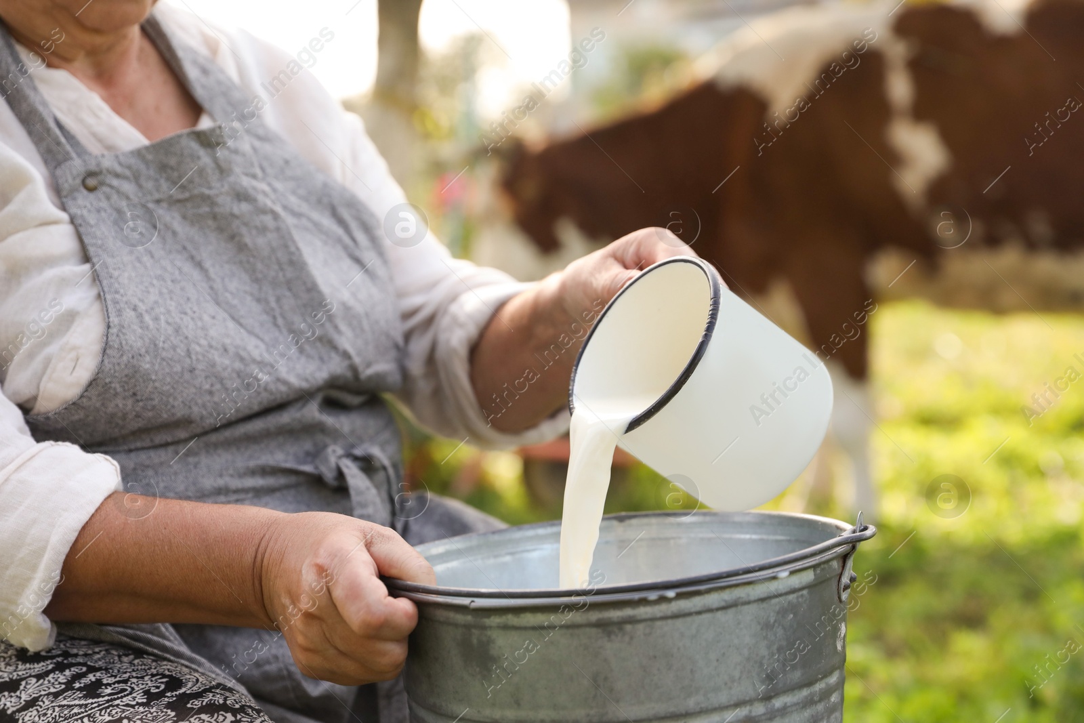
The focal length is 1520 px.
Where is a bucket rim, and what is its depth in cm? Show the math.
Pixel: (643, 589)
Edge pixels: (395, 593), (872, 532)
Apparent size = √((872 - 395)² + (593 - 532)²) = 481 px
True size ≈ 31.0 cm
Distance from the camera = focal length × true size / apparent size = 1520 × 31.0 / 481 = 98.0 cm
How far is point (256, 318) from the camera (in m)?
1.257
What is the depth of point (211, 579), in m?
1.093
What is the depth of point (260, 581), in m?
1.067
